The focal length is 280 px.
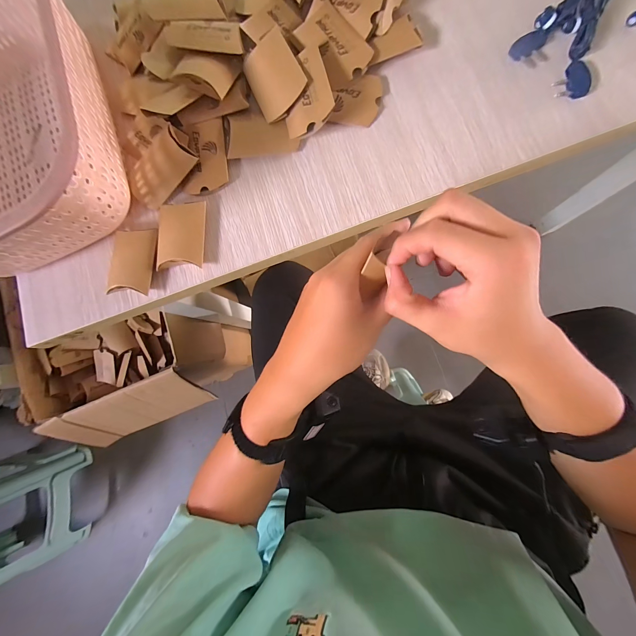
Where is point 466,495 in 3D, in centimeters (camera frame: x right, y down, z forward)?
(19.8, 23.8, 37.6)

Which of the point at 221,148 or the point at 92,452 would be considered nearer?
the point at 221,148

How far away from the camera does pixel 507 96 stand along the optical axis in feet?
0.964

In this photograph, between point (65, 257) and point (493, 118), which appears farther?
point (65, 257)

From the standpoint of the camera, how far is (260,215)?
0.315m

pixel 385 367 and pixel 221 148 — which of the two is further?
pixel 385 367

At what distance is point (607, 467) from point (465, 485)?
7.24 inches

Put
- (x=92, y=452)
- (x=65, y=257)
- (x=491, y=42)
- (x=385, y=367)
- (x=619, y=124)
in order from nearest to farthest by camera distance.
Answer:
1. (x=619, y=124)
2. (x=491, y=42)
3. (x=65, y=257)
4. (x=385, y=367)
5. (x=92, y=452)

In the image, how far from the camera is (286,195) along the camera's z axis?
312mm

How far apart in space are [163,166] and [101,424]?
719mm

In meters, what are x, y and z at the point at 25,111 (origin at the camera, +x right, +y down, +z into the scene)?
(-0.384, -0.271, 0.368)

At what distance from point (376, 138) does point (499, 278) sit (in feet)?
0.760

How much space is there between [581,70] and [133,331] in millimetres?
876

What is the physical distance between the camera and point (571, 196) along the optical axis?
2.525ft

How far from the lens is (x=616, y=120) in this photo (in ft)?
0.883

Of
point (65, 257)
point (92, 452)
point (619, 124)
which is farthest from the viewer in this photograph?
point (92, 452)

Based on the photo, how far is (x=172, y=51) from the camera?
1.022 ft

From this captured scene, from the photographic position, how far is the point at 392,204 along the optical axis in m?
0.294

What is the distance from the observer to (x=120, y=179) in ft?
1.039

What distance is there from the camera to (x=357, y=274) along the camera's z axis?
0.199m

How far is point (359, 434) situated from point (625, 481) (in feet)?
0.925

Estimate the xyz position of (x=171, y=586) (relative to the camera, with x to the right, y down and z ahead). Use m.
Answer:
(-0.120, 0.220, 0.230)

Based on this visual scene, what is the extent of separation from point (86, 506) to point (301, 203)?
162.3 centimetres
